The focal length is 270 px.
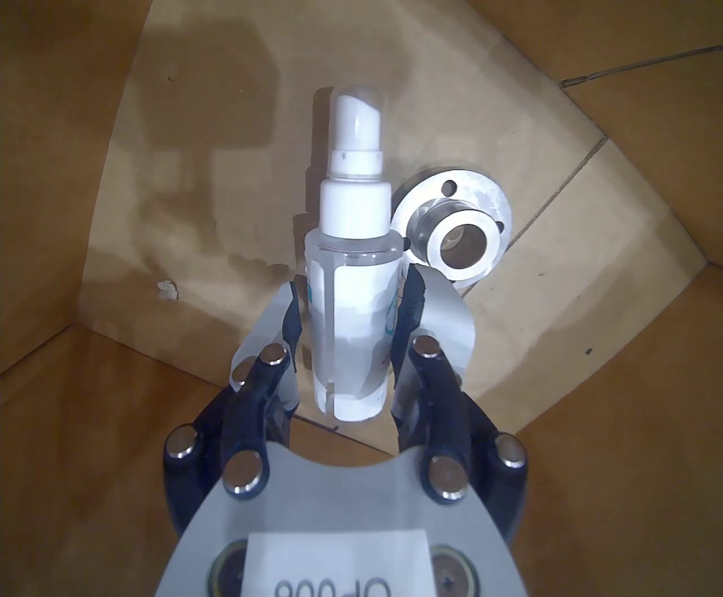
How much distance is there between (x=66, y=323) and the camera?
0.14 meters

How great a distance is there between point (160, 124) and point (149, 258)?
2.37 inches

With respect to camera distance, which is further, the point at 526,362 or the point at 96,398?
the point at 526,362

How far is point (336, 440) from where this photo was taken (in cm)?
18.3

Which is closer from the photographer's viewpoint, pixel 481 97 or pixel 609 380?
pixel 481 97

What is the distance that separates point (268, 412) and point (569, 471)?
18.5 cm

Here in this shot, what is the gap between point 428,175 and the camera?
11.2 centimetres

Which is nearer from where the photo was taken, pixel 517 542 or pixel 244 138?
pixel 244 138

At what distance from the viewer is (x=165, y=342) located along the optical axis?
0.15m

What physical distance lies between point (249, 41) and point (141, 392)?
16.6 cm

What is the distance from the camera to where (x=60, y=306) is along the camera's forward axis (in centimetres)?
12.7

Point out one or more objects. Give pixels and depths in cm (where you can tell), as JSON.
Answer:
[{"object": "round metal flange", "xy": [454, 229]}, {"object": "clear spray bottle", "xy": [353, 305]}, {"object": "box floor", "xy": [179, 226], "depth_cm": 12.1}]

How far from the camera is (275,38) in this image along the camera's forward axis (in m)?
0.09

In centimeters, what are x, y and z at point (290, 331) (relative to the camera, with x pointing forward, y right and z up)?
(10.3, -2.4, -1.6)

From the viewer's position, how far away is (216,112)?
102 mm

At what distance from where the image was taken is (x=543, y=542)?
14.0 cm

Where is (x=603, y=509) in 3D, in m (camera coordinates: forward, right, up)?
(0.124, 0.131, -0.115)

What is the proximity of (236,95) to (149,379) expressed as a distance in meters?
0.15
